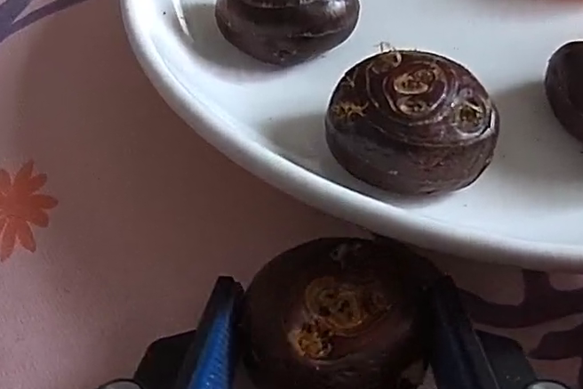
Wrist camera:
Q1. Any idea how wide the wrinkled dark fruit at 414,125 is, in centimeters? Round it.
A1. I'd say 4cm.

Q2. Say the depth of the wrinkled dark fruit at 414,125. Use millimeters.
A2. 122mm from the camera.

